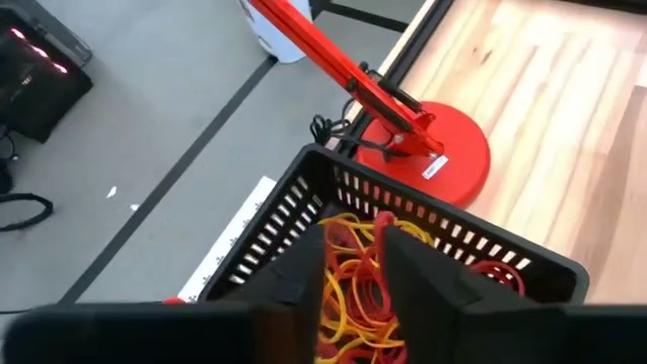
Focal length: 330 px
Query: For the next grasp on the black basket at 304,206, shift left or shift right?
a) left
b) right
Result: a)
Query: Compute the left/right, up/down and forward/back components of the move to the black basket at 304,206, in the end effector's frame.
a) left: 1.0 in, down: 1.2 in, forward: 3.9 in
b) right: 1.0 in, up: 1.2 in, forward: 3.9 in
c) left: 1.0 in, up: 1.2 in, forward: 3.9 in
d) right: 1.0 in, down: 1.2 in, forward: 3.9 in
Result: a)
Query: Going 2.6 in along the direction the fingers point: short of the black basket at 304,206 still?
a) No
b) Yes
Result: b)
